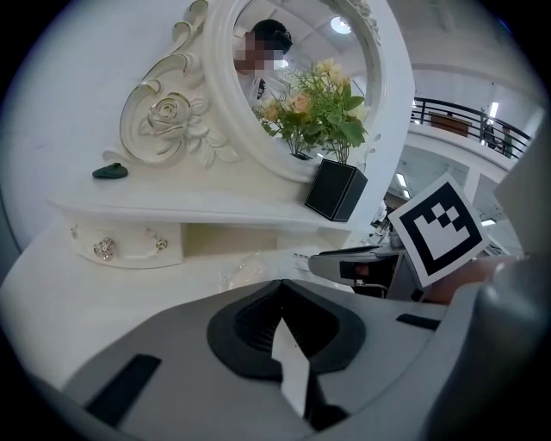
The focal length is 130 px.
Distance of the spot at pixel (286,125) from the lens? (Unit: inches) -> 12.0 inches.
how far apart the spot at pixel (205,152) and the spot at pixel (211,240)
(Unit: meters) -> 0.154 meters.
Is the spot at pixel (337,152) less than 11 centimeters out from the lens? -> No.
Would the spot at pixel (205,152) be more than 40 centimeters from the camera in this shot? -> No.
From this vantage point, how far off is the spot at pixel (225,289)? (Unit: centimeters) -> 14.6 centimeters.
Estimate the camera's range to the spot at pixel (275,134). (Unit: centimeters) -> 33.5 centimeters.
